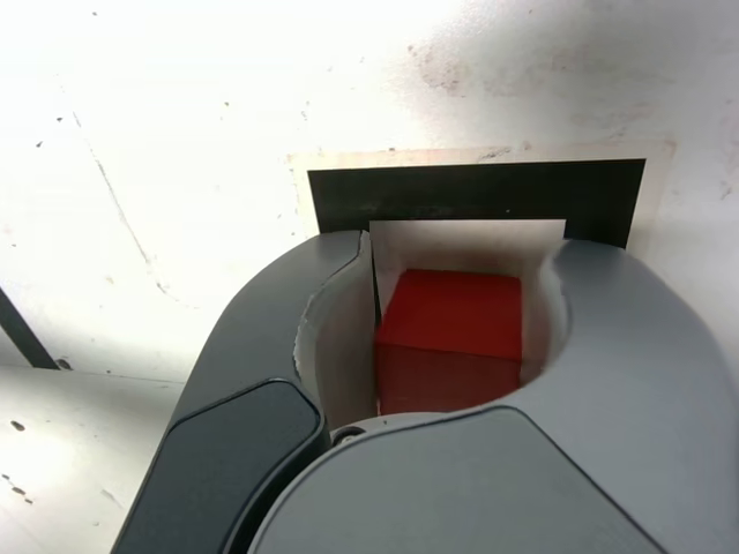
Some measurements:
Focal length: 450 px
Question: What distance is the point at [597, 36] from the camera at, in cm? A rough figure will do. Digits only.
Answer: 11

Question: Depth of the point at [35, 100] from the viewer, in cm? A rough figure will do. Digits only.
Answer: 15

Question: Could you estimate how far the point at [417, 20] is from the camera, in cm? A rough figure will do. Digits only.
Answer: 11

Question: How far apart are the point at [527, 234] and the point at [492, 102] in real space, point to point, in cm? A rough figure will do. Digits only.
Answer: 4

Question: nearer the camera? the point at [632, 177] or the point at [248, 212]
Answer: point at [632, 177]

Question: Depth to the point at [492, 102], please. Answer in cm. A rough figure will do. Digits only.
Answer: 12

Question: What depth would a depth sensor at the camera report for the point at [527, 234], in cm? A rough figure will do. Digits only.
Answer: 14

